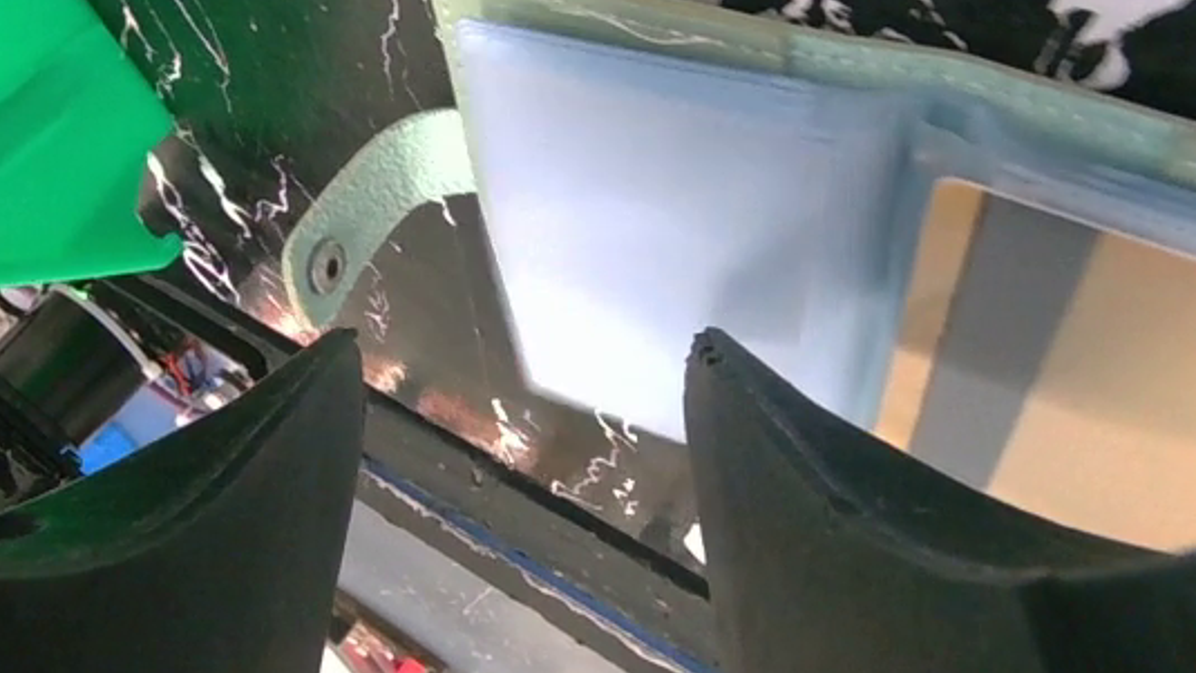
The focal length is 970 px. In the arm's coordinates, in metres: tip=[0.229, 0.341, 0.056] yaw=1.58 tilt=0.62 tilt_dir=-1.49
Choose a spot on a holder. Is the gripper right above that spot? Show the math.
Holder: at (656, 195)
Where the gripper would land: (570, 229)
Error right in the picture ≈ 0.013 m
Error up in the picture ≈ 0.016 m
Picture right, in the arm's axes = (cos(yaw), sin(yaw)) = (cos(1.58), sin(1.58)) = (-0.009, 1.000)
Picture up, in the arm's axes = (-sin(yaw), cos(yaw)) = (-1.000, -0.009)
Move = error right × picture right + error up × picture up = 0.013 × (-0.009, 1.000) + 0.016 × (-1.000, -0.009) = (-0.016, 0.013) m
New position = tip + move = (0.229, 0.341) + (-0.016, 0.013) = (0.213, 0.354) m
Length of the move = √((-0.016)² + 0.013²) = 0.021 m
Lined up (within 0.02 m)? 0.021 ≥ 0.02, so no
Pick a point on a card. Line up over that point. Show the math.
Card: at (1150, 387)
Where the gripper would land: (570, 229)
Error right in the picture ≈ 0.081 m
Error up in the picture ≈ 0.022 m (measured parallel to the ground, though from here the point appears below the landing spot)
Picture right, in the arm's axes = (cos(yaw), sin(yaw)) = (cos(1.58), sin(1.58)) = (-0.009, 1.000)
Picture up, in the arm's axes = (-sin(yaw), cos(yaw)) = (-1.000, -0.009)
Move = error right × picture right + error up × picture up = 0.081 × (-0.009, 1.000) + 0.022 × (-1.000, -0.009) = (-0.023, 0.081) m
New position = tip + move = (0.229, 0.341) + (-0.023, 0.081) = (0.206, 0.422) m
Length of the move = √((-0.023)² + 0.081²) = 0.084 m
Lined up to begin with (within 0.02 m)? 0.084 ≥ 0.02, so no
